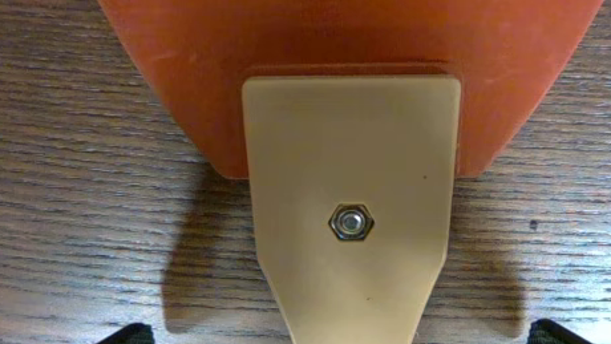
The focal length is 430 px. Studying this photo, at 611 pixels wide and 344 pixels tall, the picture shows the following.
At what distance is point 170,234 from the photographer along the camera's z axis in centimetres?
9.9

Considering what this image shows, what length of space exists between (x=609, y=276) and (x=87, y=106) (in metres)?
0.118

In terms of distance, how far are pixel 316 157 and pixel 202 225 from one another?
3.8cm

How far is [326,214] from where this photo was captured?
0.074m

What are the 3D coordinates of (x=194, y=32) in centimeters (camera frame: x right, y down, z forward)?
(-1.8, -2.2, 7.2)

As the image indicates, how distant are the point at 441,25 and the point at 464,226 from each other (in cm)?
4.4

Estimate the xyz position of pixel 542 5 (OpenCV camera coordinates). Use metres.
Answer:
(0.037, -0.026, 0.065)

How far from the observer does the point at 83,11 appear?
0.283 ft

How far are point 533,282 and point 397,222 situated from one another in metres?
0.044

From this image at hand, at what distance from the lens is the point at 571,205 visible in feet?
0.283

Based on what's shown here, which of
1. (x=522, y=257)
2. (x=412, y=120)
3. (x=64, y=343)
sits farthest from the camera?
(x=64, y=343)

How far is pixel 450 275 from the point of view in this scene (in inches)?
3.71

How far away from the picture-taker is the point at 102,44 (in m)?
0.088

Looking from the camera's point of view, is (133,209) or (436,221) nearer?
(436,221)

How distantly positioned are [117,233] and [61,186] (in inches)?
0.60

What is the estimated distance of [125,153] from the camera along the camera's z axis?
94mm

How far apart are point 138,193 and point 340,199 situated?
0.048 metres

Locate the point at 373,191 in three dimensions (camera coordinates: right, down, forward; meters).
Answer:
(0.012, 0.003, 0.072)

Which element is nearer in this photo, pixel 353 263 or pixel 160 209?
pixel 353 263

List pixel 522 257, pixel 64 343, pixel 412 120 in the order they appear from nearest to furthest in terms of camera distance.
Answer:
pixel 412 120 → pixel 522 257 → pixel 64 343

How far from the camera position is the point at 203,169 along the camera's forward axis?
0.306ft

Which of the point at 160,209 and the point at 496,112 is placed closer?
the point at 496,112

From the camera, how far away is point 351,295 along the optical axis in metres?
0.079
